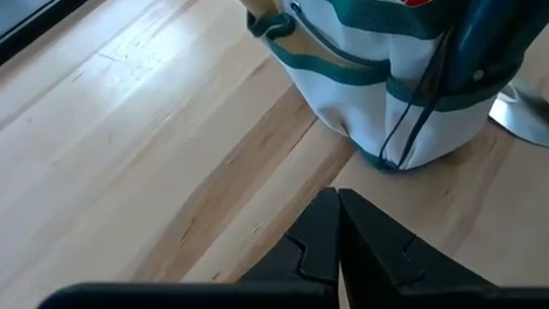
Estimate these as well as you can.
- Please tell me whether pixel [280, 137] or pixel [490, 241] is farther from the camera.
(A) pixel [490, 241]
(B) pixel [280, 137]
- (B)
- Pixel [148, 161] — depth?
(A) 34.0 cm
(B) 10.5 cm
(C) 18.9 cm
- (A)
- Straight-line distance, pixel [485, 245] to pixel [415, 170]?
(A) 7.0 cm
(B) 10.4 cm
(C) 3.2 cm
(D) 4.7 cm
- (A)
- Of pixel [415, 170] and pixel [36, 211], which one is farther from the camera?
(A) pixel [415, 170]
(B) pixel [36, 211]
- (B)
- How much farther away does pixel [85, 39] sit than pixel [485, 245]?
(A) 4.2 cm
(B) 44.3 cm
(C) 20.3 cm
(D) 9.3 cm
- (C)
- Length of the straight line joining pixel [490, 241] and pixel [148, 161]?
(A) 27.8 cm
(B) 55.0 cm
- (A)
- How much is the distance from pixel [36, 211] to pixel [280, 137]?
(A) 22.0 cm
(B) 11.9 cm
- (A)
